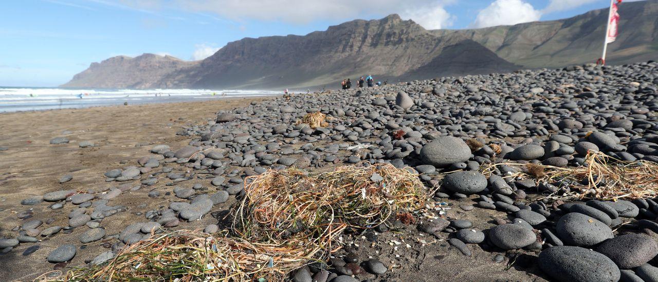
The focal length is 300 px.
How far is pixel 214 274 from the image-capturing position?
204 centimetres

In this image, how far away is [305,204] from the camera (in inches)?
110

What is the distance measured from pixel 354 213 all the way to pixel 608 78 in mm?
12307

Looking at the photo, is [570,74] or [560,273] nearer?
[560,273]

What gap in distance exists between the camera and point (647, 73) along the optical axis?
34.2ft

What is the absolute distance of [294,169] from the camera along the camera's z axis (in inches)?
132

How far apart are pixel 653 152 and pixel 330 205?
4.41m

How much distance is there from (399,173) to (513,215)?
117 centimetres

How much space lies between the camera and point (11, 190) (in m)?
4.19

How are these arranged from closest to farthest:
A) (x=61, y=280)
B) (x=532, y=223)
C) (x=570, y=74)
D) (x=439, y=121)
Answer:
(x=61, y=280), (x=532, y=223), (x=439, y=121), (x=570, y=74)

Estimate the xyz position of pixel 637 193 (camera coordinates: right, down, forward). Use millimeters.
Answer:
(2970, 503, 2867)

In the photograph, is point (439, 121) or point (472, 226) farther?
point (439, 121)

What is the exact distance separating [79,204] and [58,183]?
3.71 feet

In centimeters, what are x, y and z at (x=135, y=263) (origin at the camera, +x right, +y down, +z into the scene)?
(-133, 85, 206)

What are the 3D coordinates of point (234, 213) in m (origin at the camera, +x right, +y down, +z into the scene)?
(-1.03, 0.79, 3.26)

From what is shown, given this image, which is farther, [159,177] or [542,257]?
[159,177]

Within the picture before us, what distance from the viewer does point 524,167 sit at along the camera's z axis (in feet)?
13.0

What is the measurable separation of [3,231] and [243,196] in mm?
2452

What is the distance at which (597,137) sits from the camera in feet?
14.4

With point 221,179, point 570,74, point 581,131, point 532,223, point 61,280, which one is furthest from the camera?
point 570,74

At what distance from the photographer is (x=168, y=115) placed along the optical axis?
477 inches

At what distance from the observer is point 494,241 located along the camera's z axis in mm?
2482

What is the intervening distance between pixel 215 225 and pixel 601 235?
3404 mm
